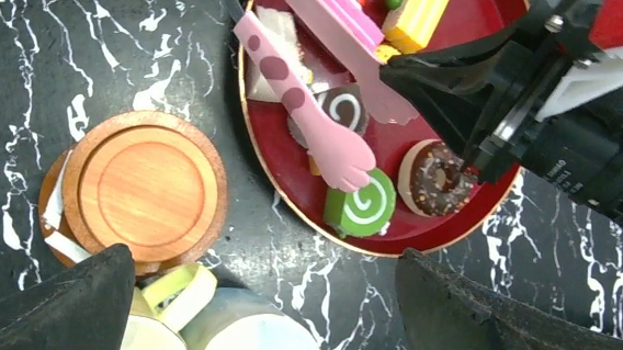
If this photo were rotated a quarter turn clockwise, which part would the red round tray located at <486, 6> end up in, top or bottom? bottom
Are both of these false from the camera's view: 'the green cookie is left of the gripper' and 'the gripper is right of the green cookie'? yes
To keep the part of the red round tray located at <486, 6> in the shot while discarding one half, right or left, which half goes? left
